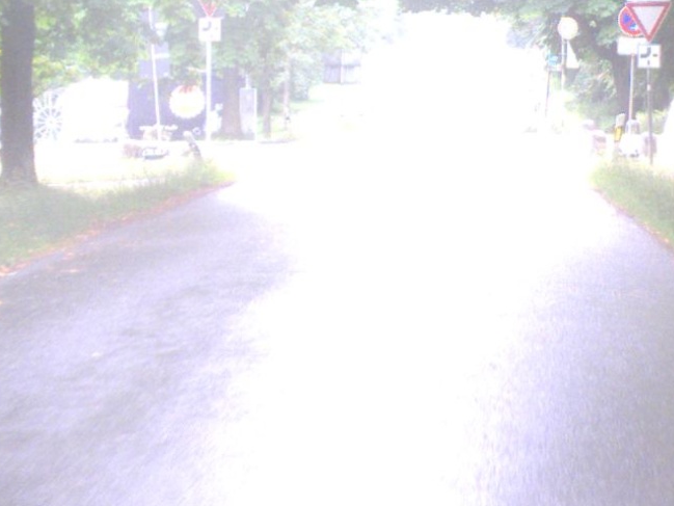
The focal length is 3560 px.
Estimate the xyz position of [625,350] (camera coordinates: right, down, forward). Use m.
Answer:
(1.57, 0.53, 19.33)

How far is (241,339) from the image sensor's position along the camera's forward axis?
1964 centimetres

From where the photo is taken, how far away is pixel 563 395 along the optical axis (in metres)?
16.9

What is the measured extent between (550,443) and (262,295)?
878 centimetres

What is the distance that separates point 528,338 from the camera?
19850 mm

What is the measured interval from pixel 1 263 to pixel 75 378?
33.2 ft

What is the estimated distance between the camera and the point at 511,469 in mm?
13738

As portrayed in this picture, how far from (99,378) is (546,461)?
426 cm

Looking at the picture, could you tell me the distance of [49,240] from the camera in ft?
101

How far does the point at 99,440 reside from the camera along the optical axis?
14.9 metres

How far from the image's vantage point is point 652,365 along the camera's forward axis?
18.5 m

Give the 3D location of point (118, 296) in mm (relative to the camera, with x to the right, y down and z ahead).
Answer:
(-1449, 288, 23848)

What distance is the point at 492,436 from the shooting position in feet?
49.4

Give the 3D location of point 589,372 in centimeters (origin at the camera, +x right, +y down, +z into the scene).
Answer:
(127, 59, 1784)

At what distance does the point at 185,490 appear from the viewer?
43.1ft
